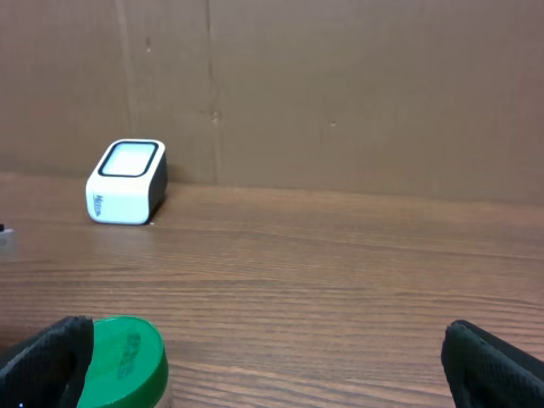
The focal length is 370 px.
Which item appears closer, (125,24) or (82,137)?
(125,24)

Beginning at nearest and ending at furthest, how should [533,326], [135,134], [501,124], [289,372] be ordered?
[289,372] → [533,326] → [501,124] → [135,134]

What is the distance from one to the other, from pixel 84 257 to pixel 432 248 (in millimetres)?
432

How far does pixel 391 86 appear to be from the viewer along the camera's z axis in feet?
1.784

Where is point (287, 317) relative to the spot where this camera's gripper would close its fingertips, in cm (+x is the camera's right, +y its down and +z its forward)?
(1.6, 7.6, 26.1)

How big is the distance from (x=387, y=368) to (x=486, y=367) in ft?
0.836

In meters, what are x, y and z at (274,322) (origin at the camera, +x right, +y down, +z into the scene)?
(0.003, 0.113, 0.350)

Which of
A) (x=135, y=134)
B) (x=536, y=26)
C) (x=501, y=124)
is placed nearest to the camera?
(x=536, y=26)

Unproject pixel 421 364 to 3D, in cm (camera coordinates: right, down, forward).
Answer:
(12.6, 13.5, 31.0)

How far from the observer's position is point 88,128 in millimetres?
638

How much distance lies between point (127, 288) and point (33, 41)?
465mm

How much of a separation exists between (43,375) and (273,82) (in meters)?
0.538

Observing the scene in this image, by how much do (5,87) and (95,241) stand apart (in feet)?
1.236

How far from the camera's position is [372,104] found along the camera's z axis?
0.559 m

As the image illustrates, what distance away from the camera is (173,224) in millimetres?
517

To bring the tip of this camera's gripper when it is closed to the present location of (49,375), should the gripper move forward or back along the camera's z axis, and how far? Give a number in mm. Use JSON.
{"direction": "back", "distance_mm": 17}

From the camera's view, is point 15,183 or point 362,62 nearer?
point 362,62

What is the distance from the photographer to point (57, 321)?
0.347 meters

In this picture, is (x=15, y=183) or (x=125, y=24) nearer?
(x=125, y=24)

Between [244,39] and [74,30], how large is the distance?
27.2 centimetres

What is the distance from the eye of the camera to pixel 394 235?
500 mm

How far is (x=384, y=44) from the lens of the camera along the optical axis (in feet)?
1.710

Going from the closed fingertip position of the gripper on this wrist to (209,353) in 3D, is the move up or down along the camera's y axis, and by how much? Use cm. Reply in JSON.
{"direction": "down", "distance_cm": 9.4}

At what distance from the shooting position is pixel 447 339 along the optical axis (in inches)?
3.72

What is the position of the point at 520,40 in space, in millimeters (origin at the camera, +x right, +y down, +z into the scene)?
(338, -222, 497)

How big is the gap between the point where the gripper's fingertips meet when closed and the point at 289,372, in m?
0.230

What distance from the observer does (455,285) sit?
404 mm
